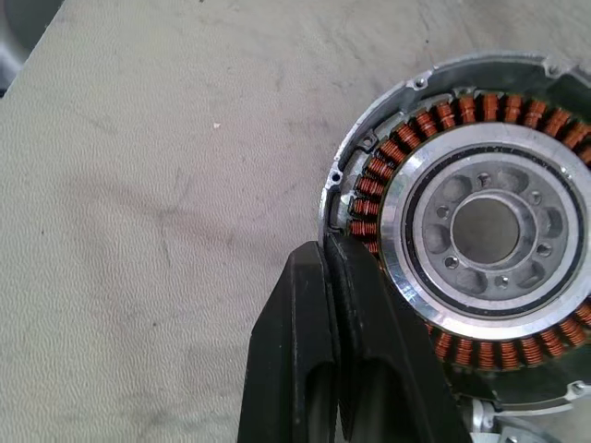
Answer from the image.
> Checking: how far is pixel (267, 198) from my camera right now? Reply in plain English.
0.124 metres or so.
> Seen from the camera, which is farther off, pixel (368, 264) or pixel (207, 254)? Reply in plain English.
Pixel (207, 254), I'd say.
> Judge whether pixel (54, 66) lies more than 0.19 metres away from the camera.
no
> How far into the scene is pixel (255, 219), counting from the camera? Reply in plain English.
It's about 0.122 metres away.
